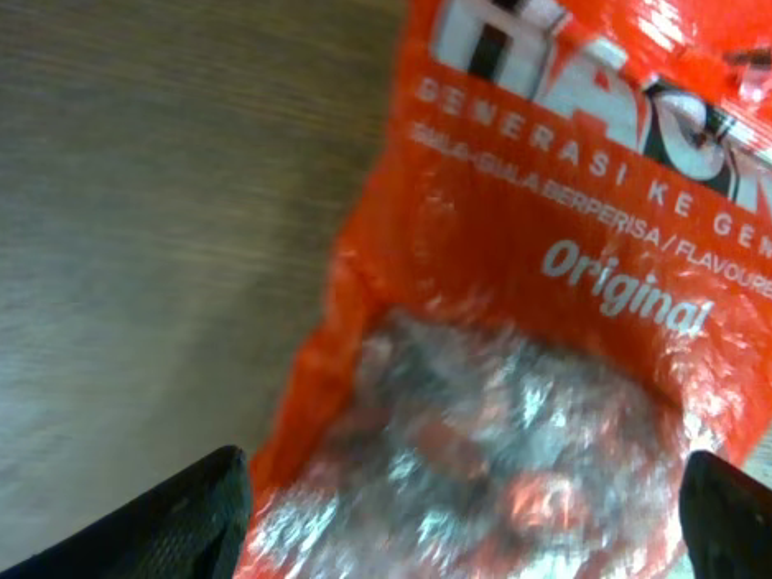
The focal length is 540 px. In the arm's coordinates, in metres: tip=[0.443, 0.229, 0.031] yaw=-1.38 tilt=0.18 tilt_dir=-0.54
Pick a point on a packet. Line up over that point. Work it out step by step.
Packet: at (674, 150)
Going straight down, the gripper lands at: (445, 383)
Error right in the image: about 0.046 m
Error up in the image: about 0.054 m
Image right, in the arm's axes = (cos(yaw), sin(yaw)) = (cos(-1.38), sin(-1.38)) = (0.190, -0.982)
Image up, in the arm's axes = (-sin(yaw), cos(yaw)) = (0.982, 0.190)
Move = error right * image right + error up * image up = 0.046 * (0.190, -0.982) + 0.054 * (0.982, 0.190) = (0.062, -0.035) m
Goal = tip + move = (0.443, 0.229) + (0.062, -0.035) = (0.505, 0.194) m
Length of the move = sqrt(0.062^2 + (-0.035)^2) = 0.071 m
Lined up before the move (within 0.02 m)? 0.071 >= 0.02, so no
